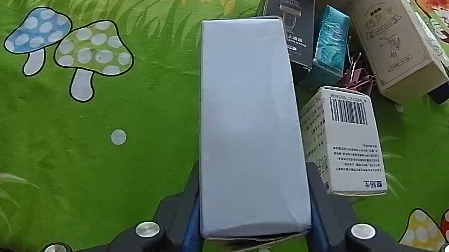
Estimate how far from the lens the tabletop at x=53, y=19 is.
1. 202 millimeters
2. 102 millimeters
1

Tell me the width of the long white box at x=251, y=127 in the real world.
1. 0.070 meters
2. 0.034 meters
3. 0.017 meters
2

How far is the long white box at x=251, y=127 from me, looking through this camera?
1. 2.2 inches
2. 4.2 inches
2

